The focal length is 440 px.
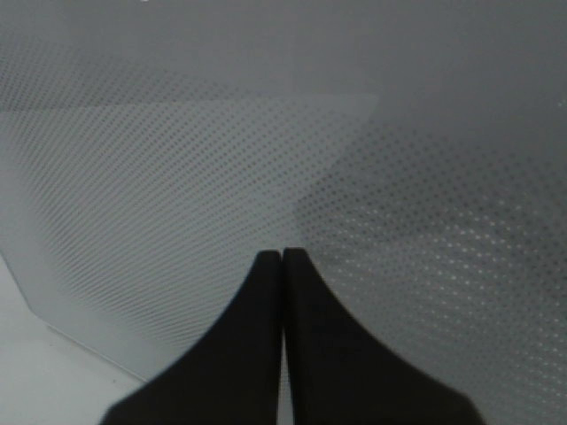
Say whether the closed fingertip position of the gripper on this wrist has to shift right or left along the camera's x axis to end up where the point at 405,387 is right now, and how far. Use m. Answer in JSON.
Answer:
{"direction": "right", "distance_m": 0.017}

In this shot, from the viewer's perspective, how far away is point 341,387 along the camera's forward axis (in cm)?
6.1

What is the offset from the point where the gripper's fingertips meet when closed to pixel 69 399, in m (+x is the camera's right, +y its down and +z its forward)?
(-0.121, 0.086, 0.131)

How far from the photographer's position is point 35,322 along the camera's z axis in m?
0.294

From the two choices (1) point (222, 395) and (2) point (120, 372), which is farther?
(2) point (120, 372)

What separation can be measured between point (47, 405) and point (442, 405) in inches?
10.41

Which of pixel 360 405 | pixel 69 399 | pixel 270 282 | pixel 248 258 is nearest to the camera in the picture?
pixel 360 405

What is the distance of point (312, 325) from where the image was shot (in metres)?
0.081

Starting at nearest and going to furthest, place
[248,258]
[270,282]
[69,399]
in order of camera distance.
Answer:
[270,282]
[248,258]
[69,399]

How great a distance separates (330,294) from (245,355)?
2.7cm

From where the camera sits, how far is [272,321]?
86mm

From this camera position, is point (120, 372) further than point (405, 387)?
Yes

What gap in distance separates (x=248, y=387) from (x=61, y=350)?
0.863 ft

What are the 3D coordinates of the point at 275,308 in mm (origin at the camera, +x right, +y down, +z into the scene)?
(-1, 24, 92)

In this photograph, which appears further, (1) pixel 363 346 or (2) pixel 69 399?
(2) pixel 69 399

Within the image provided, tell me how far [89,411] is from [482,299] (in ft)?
0.737

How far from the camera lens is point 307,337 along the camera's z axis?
3.02 inches

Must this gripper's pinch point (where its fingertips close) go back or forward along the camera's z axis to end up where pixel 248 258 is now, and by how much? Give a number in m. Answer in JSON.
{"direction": "forward", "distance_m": 0.042}

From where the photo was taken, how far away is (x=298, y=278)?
0.099 m

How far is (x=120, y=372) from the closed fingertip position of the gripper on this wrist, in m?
0.190

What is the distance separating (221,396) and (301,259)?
5.2cm

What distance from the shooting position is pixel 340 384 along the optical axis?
6.1 cm

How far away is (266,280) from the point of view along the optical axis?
9.9cm

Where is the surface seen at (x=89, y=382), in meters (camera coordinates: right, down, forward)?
(-0.113, 0.112, 0.260)

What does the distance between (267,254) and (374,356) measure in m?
0.048

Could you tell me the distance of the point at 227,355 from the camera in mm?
72

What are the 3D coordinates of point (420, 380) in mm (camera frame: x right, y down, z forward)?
(20, 27, 63)
